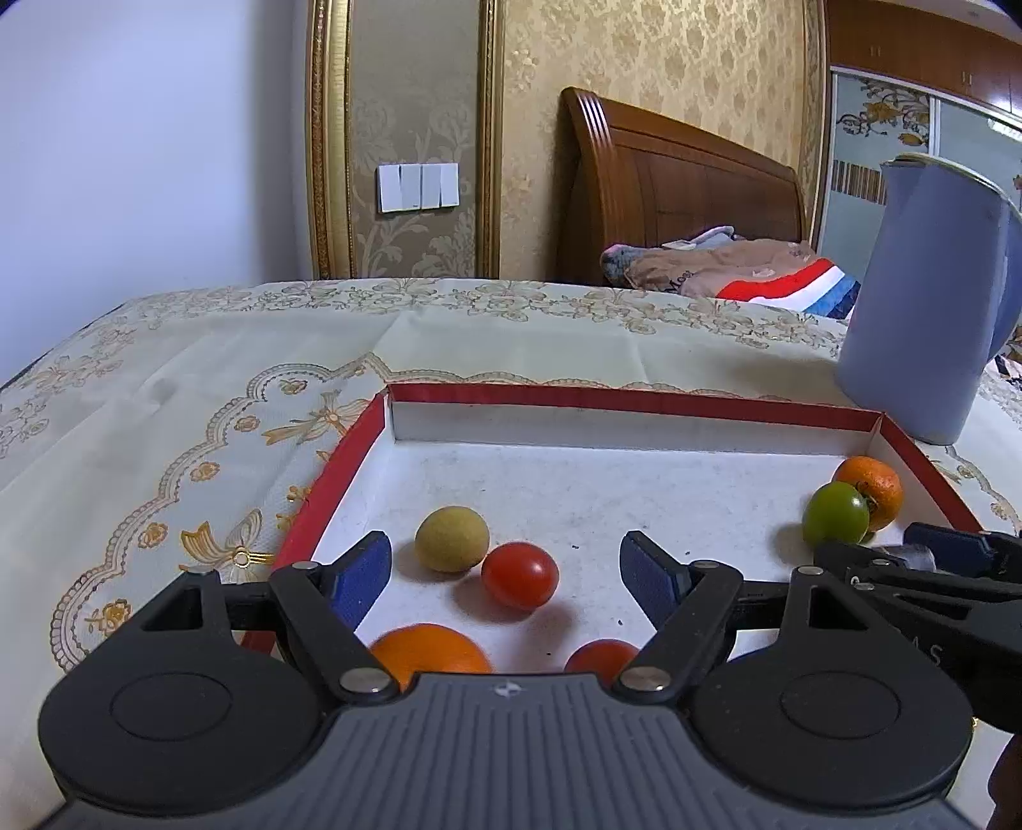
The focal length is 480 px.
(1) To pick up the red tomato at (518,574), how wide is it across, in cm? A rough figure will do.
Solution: Around 3 centimeters, I'd say.
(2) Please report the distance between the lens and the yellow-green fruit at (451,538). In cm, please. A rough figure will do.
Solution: 17 centimeters or so.
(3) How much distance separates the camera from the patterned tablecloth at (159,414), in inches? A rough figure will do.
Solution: Around 11 inches.
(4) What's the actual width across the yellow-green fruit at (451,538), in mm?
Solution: It measures about 30 millimeters.
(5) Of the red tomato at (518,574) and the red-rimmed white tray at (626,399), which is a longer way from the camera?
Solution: The red-rimmed white tray is farther.
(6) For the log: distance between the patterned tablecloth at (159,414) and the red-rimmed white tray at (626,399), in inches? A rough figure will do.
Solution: The distance is about 12 inches.
